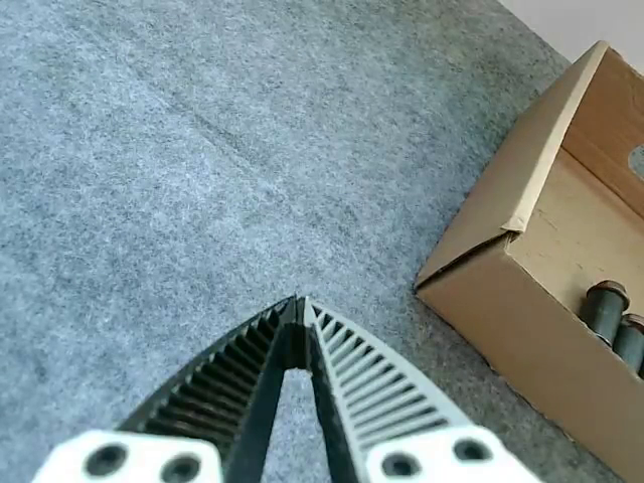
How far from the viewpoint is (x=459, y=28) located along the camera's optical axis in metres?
0.318

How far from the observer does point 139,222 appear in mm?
167

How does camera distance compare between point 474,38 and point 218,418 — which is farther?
point 474,38

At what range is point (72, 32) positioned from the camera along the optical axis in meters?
0.191

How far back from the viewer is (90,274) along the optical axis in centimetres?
15.4

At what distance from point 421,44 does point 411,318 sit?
183mm

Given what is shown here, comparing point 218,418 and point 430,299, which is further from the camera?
point 430,299

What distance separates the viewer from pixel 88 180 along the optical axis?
0.168 metres

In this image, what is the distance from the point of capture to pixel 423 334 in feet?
0.651

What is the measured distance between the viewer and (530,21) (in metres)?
0.369

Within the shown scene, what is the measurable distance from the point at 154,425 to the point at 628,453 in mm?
207

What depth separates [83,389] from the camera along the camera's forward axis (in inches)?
5.57

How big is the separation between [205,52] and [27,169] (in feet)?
0.305

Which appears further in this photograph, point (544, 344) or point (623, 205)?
point (623, 205)

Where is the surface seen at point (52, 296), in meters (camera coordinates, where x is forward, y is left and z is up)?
(0.148, 0.084, -0.019)

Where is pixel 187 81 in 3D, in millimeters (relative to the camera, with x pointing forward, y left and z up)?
(201, 56, 68)

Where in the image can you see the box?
[523,273]
